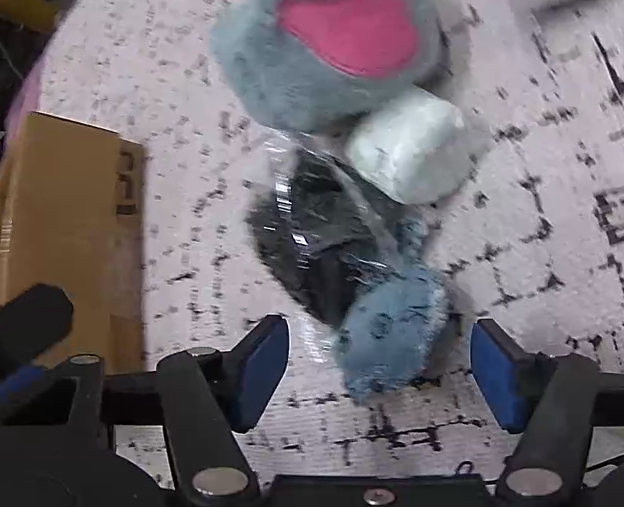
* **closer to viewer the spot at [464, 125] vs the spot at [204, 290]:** the spot at [464, 125]
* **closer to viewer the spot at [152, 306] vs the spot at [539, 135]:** the spot at [539, 135]
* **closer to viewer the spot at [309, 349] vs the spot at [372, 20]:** the spot at [372, 20]
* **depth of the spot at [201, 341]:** 28.3 cm
